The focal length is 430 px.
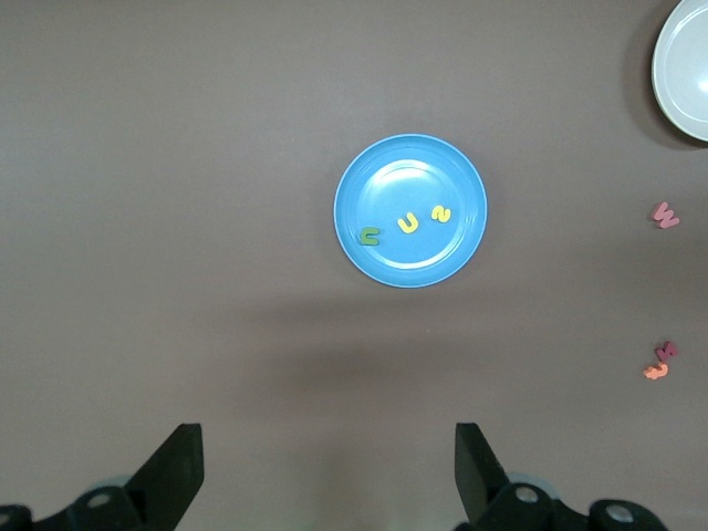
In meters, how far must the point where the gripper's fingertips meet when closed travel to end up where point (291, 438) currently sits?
0.511

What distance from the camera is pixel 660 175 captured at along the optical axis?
56.3cm

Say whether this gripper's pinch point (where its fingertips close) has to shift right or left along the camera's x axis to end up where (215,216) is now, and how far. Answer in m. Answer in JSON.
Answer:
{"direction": "left", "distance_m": 0.181}

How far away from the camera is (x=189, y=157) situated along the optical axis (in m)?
0.564

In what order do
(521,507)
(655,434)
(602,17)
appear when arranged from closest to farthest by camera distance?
(521,507), (602,17), (655,434)

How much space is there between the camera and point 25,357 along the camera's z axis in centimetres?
61.4

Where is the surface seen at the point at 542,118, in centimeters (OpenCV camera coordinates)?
(24.0, -19.6, 55.2)

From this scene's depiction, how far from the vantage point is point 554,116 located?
1.810 ft

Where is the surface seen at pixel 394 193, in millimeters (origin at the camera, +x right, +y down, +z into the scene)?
(49, -102, 565)

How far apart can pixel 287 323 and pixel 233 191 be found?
7.62 inches

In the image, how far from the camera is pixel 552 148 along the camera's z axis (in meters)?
0.559

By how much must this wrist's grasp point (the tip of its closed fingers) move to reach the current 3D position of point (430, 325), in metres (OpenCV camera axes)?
(0.113, 0.015, 0.438)

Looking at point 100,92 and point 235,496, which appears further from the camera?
point 235,496

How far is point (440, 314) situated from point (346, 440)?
0.234 metres

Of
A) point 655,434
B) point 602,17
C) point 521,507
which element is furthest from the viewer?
point 655,434

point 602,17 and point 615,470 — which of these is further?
point 615,470

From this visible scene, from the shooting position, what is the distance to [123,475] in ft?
2.114

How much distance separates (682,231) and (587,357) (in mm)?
211

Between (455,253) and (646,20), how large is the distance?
0.372m

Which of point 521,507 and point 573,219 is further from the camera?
point 573,219

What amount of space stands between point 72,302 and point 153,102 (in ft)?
0.987

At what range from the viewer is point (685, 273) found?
0.585 metres

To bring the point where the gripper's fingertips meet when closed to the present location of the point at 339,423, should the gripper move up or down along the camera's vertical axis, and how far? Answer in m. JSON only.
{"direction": "down", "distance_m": 0.162}

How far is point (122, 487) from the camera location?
0.113 meters

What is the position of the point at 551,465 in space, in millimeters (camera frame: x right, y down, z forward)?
(290, 291, 636)

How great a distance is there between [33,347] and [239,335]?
0.300m

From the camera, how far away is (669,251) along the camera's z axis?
0.580 metres
